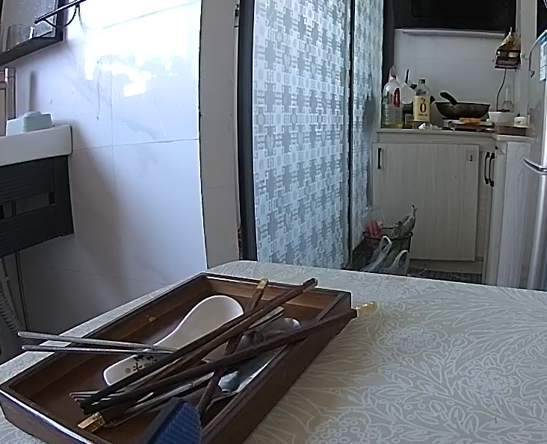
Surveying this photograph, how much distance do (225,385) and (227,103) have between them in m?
0.740

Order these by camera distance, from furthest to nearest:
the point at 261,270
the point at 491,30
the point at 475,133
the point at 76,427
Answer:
the point at 491,30
the point at 475,133
the point at 261,270
the point at 76,427

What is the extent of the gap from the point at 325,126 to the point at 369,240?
64.6cm

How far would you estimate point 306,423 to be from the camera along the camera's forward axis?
28.3 cm

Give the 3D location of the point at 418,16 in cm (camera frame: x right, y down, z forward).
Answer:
(79.0, -124.5, 243.9)

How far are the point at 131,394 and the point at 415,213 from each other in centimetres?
190.4

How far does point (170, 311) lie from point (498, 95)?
8.082 feet

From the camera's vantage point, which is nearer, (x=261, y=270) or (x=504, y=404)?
(x=504, y=404)

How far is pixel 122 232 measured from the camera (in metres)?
1.007

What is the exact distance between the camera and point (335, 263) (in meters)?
1.858

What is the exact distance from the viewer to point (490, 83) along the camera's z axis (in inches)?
92.24

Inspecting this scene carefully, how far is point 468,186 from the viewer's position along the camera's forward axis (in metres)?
2.111

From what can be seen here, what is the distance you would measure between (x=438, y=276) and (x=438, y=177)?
50.1 cm

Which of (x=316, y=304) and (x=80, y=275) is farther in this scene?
(x=80, y=275)

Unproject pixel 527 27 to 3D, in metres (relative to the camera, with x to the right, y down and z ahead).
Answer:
(1.202, -1.021, 1.895)

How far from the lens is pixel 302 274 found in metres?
0.586

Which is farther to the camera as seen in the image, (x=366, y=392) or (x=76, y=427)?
(x=366, y=392)

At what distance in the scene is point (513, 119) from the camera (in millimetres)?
1900

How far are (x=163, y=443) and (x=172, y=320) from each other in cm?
36.2

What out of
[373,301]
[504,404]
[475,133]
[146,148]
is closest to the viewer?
[504,404]

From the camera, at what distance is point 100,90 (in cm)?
95.9

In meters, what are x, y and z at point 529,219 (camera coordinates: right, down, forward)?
(0.606, -0.016, 0.977)

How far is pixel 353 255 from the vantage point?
209.3 centimetres
